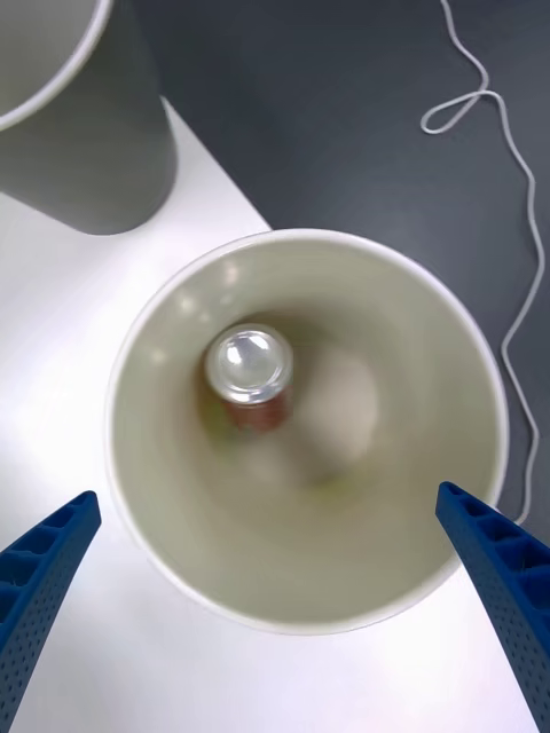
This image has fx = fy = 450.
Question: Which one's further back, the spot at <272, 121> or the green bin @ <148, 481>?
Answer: spot at <272, 121>

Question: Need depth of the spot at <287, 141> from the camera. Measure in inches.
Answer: 21

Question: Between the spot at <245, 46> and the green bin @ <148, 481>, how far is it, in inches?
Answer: 21

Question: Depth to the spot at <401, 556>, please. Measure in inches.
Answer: 10

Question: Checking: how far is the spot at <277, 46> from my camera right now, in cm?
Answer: 53

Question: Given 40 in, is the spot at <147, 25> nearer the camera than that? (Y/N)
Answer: Y

